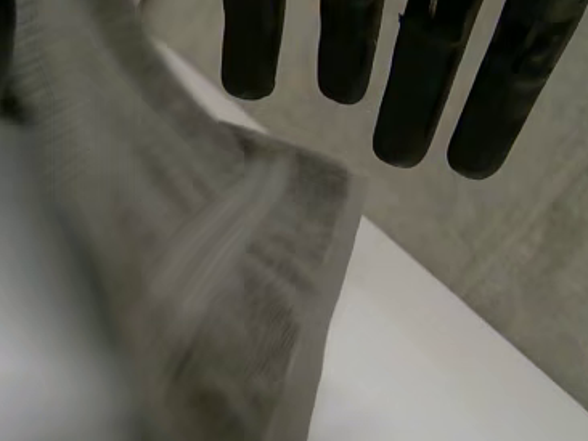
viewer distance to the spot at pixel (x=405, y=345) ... 45.7 cm
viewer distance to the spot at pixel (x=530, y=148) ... 58.3 cm
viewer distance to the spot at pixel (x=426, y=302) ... 55.3 cm
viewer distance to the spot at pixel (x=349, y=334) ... 42.0 cm
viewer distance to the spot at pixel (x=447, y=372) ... 45.6 cm
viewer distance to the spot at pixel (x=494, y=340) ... 56.4 cm
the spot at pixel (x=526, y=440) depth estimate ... 43.7 cm
